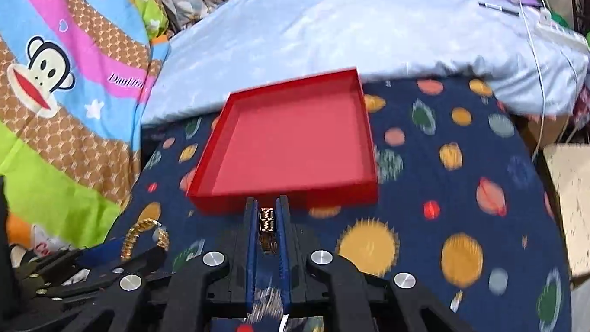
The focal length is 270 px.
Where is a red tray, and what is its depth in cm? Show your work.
Pixel: (298, 139)
Opposite edges: (205, 148), (370, 135)
Size in pixels = sqrt((370 - 205)^2 + (148 - 135)^2) = 166 px
True size ≈ 25.2 cm
Depth = focal length * true size / size in pixels = 270 * 25.2 / 166 = 41.0 cm
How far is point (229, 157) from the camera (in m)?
0.45
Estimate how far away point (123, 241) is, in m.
0.22
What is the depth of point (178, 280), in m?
0.07
